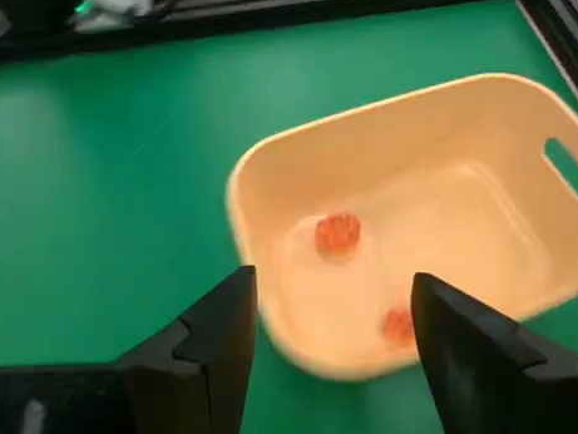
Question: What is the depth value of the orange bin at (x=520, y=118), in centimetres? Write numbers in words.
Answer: twenty-one centimetres

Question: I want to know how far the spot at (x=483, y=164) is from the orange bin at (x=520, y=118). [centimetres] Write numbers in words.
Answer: four centimetres

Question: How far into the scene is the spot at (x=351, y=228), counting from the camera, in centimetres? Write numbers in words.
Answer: twenty-two centimetres

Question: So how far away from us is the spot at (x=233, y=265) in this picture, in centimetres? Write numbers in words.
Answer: twenty-three centimetres

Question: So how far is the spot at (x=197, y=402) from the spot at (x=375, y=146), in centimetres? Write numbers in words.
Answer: seventeen centimetres

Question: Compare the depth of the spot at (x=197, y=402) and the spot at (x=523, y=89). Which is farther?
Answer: the spot at (x=523, y=89)

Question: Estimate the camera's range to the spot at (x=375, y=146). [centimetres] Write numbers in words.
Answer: twenty-one centimetres

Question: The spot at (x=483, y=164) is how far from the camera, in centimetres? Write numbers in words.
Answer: twenty-four centimetres

